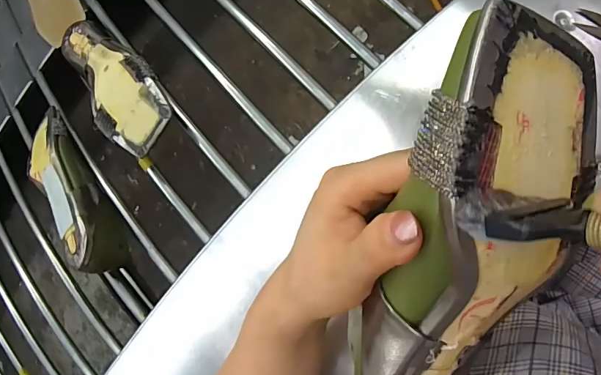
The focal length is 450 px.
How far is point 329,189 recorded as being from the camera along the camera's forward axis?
22.7cm

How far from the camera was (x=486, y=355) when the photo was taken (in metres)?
0.266

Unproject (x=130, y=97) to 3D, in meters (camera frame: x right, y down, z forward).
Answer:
(-0.187, -0.096, 0.457)

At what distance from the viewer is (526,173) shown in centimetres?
15.2

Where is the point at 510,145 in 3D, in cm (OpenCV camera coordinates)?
(7.5, -1.6, 14.9)

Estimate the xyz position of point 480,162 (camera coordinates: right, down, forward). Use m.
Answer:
(0.062, -0.009, 0.147)

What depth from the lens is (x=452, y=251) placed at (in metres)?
0.163

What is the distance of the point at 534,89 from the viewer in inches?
5.84

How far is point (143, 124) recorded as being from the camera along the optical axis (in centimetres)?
46.0

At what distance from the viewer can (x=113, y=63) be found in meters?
0.458

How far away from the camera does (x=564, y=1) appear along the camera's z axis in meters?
0.369

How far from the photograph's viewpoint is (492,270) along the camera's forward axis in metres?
0.163
